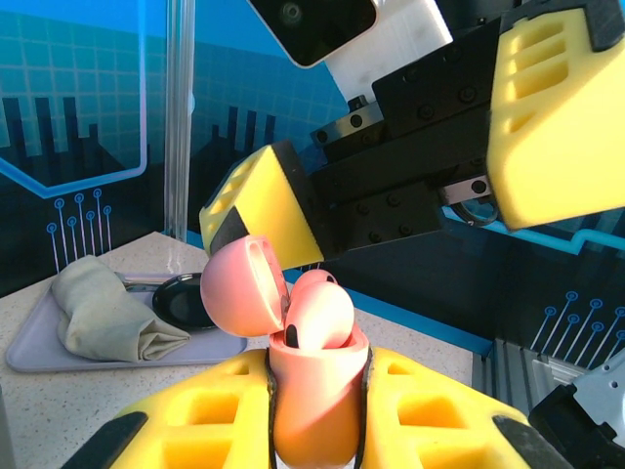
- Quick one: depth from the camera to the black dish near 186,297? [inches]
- The black dish near 186,297 sits about 25.0 in away.
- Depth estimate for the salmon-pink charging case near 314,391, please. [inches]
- Depth: 2.8 in.
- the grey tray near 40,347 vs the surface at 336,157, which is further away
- My answer is the grey tray near 40,347.
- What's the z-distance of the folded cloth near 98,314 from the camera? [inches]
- The camera is 21.2 in from the folded cloth near 98,314.
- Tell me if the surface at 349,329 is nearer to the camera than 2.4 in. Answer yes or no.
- No.
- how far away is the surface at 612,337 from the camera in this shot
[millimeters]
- 622 mm.
